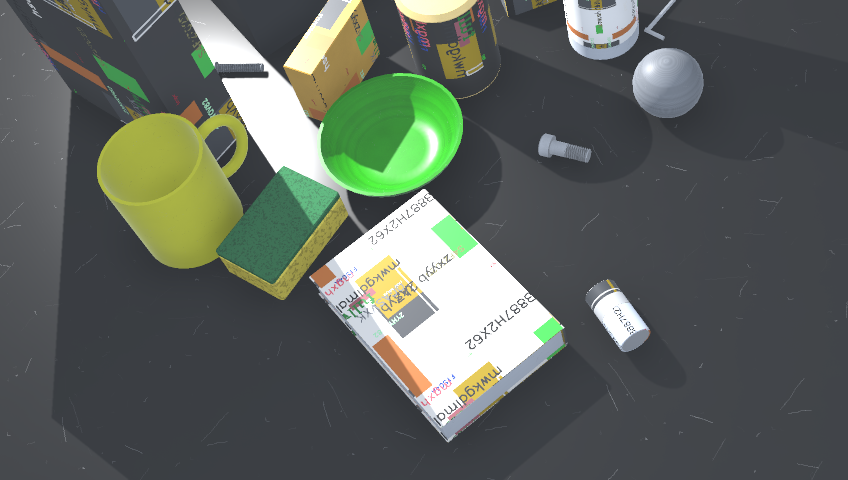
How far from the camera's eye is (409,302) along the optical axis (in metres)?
0.94

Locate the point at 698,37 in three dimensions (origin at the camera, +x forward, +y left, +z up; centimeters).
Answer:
(104.6, -23.6, 17.4)

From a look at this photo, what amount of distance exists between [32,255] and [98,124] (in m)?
0.14

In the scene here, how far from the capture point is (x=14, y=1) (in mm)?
1035

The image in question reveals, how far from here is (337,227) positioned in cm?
101.4

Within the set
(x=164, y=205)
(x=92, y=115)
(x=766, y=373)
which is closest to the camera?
(x=766, y=373)

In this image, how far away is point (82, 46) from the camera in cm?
101.0

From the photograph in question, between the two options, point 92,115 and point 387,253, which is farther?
point 92,115

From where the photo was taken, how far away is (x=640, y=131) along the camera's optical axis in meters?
1.01

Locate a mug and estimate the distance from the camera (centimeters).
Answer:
[158,170], 104.2 centimeters

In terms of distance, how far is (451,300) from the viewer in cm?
92.9

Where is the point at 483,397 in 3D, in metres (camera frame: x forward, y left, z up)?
(0.894, -0.044, -0.116)

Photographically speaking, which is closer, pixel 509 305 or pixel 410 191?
pixel 509 305

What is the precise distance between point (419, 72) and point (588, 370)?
310mm

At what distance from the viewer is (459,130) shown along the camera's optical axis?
100.7cm

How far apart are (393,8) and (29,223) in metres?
0.38

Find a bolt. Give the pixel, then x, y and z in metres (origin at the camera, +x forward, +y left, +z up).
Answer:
(238,67), at (1.120, 0.170, 0.159)

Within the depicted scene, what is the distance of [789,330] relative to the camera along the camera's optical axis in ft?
2.94

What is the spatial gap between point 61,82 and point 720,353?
0.67 m
